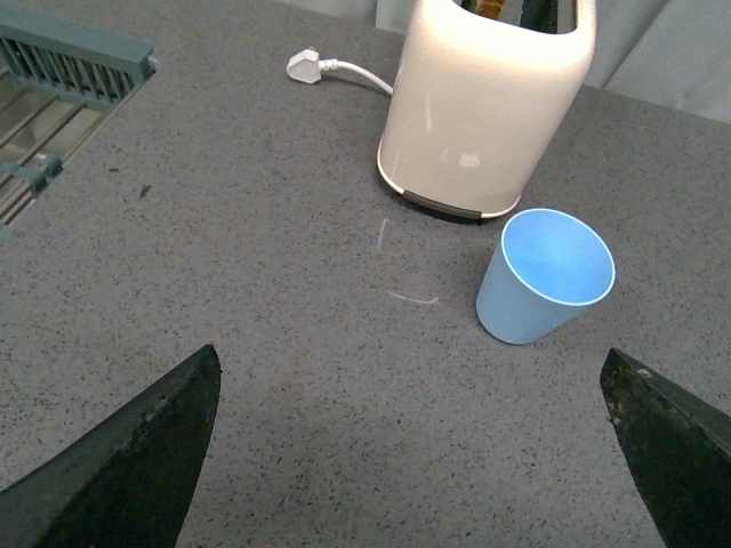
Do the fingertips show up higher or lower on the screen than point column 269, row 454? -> higher
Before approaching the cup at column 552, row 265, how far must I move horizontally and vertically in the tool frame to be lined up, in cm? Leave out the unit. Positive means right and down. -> 13.2, 9.5
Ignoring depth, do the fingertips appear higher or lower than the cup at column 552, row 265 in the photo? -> lower
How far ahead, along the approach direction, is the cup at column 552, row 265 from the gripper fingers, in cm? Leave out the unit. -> 22.5
